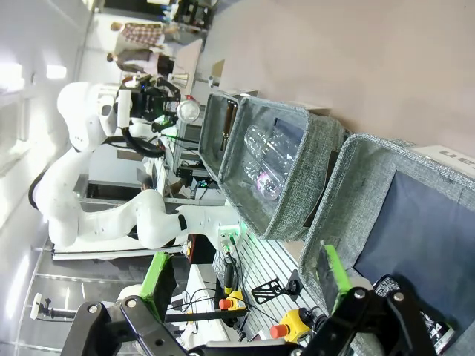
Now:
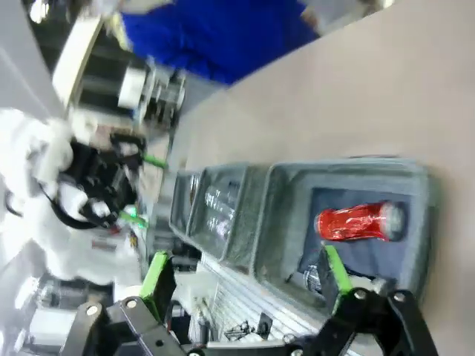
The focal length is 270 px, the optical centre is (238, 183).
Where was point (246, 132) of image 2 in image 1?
[302, 58]
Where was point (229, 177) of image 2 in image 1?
[275, 114]
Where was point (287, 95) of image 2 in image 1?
[368, 23]
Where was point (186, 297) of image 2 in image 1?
[213, 232]
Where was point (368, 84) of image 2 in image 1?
out of view
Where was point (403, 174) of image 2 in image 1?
out of view
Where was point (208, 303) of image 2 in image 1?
[236, 240]
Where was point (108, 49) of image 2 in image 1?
out of view
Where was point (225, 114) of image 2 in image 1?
[274, 29]
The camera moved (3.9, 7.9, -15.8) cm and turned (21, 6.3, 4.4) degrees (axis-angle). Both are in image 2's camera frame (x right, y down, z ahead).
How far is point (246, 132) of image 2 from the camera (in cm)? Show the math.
Match in image 1: (302, 58)
Lens distortion: too large to triangulate
Estimated depth ≈ 76.9 cm
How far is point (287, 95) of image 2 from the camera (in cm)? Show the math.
Match in image 1: (368, 23)
Lens distortion: too large to triangulate
Estimated depth ≈ 61.6 cm
